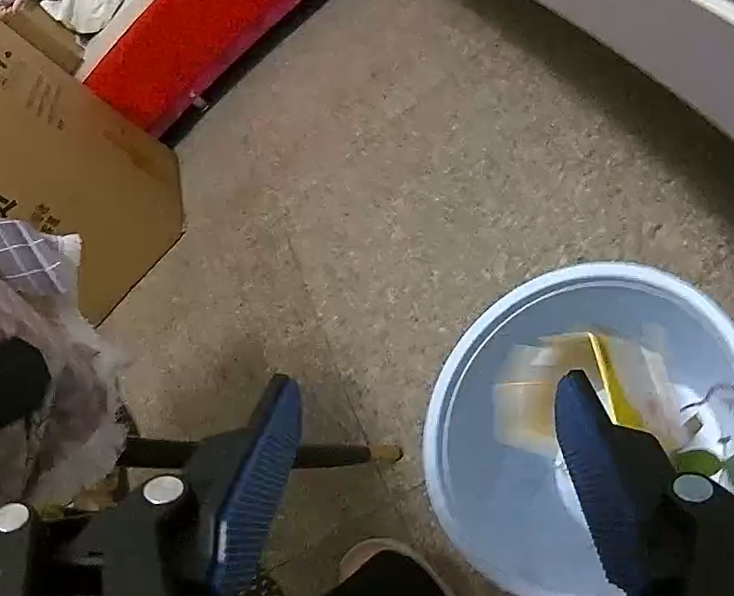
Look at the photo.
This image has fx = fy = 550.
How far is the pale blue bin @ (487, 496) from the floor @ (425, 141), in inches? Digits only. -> 25.6
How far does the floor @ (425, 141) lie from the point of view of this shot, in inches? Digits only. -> 36.2
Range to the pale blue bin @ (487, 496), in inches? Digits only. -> 17.6
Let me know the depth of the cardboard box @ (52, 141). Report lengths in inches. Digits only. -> 40.1
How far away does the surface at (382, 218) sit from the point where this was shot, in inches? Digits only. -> 35.8
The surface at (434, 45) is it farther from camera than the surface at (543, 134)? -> Yes.
